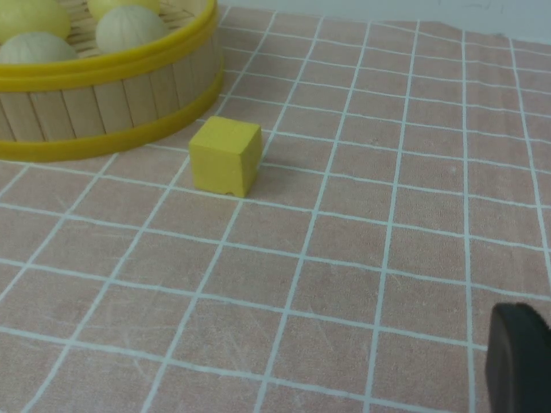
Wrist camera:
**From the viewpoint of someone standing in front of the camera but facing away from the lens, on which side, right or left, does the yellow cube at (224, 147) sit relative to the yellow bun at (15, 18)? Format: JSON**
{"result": "right"}

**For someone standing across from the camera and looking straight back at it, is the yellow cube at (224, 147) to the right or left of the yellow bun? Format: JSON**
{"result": "left"}

